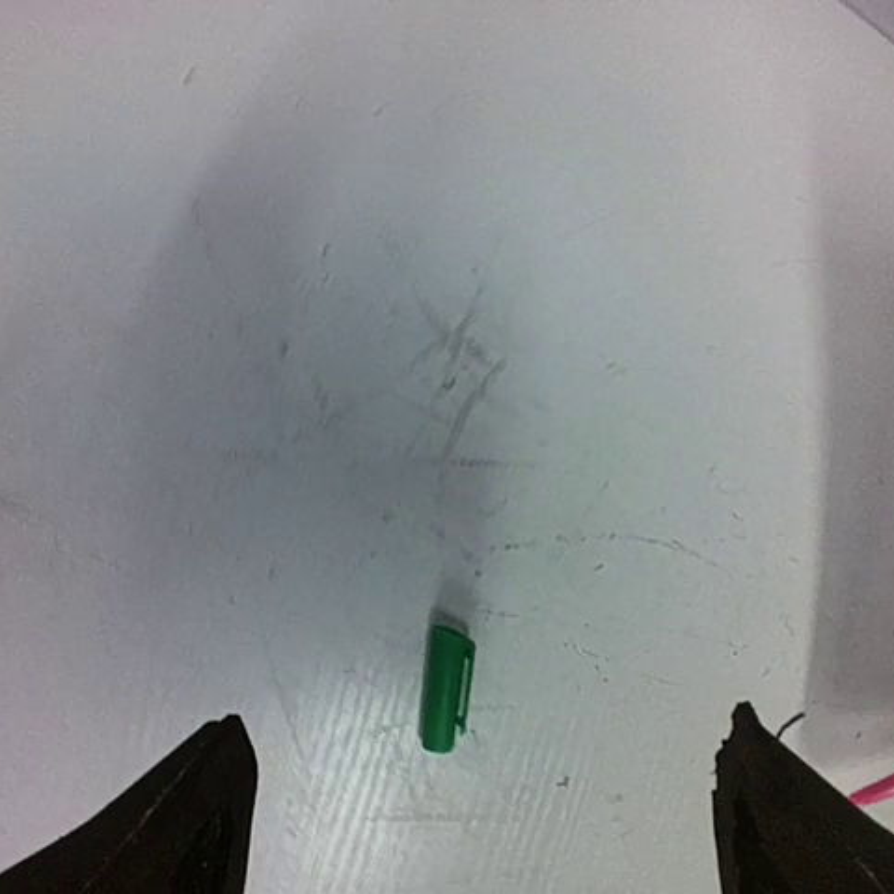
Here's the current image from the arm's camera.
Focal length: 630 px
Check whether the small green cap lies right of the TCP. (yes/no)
no
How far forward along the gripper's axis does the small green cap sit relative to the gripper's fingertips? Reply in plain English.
About 85 millimetres, forward only.
